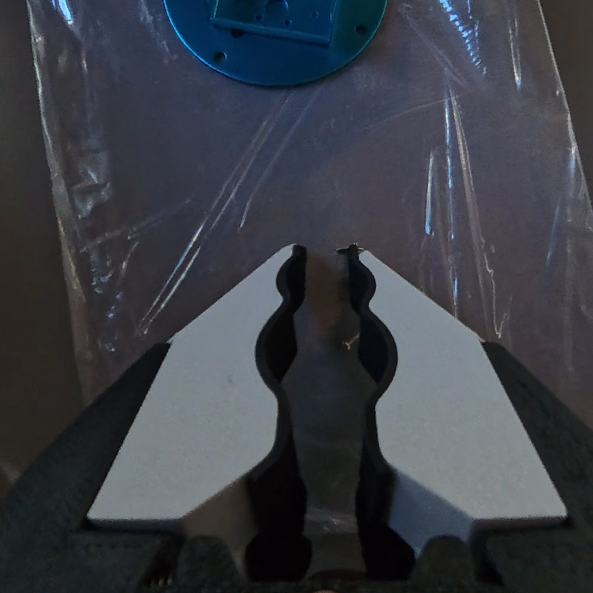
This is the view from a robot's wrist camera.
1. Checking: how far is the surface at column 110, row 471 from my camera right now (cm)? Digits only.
7.2
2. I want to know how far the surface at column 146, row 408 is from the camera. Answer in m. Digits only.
0.083
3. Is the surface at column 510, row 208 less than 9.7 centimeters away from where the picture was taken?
no
